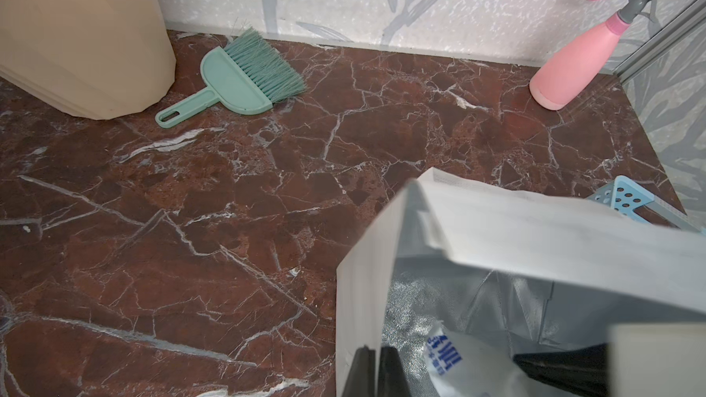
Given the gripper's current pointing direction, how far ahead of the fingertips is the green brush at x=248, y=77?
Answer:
37.2 centimetres more.
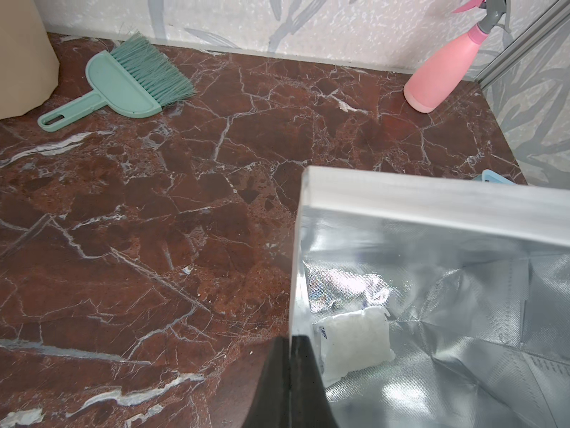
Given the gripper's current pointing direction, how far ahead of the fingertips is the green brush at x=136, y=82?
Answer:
34.1 centimetres more.
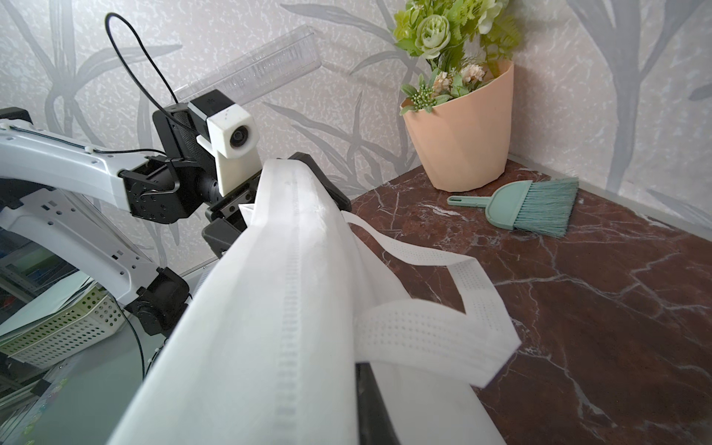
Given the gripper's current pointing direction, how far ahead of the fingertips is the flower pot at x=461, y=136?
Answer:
39.7 centimetres more.
